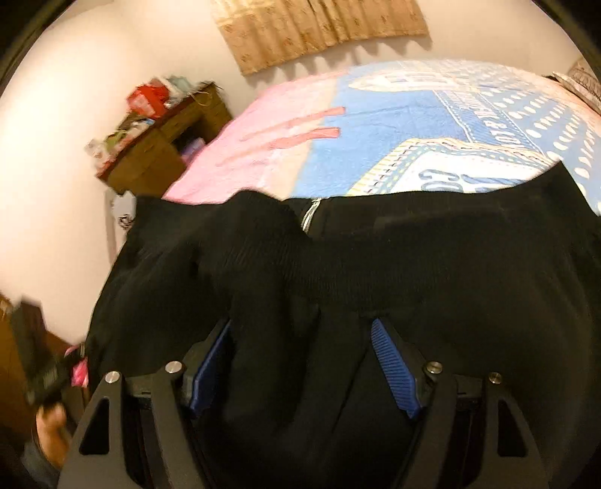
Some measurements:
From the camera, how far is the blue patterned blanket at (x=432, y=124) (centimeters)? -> 28.7 centimeters
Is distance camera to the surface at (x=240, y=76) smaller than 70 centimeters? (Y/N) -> N
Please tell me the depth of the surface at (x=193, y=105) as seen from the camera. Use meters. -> 1.349 meters
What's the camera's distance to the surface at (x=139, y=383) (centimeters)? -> 5.9 centimeters
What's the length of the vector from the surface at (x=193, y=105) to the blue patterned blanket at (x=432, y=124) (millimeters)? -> 1778 millimeters
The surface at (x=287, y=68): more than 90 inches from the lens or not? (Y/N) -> N
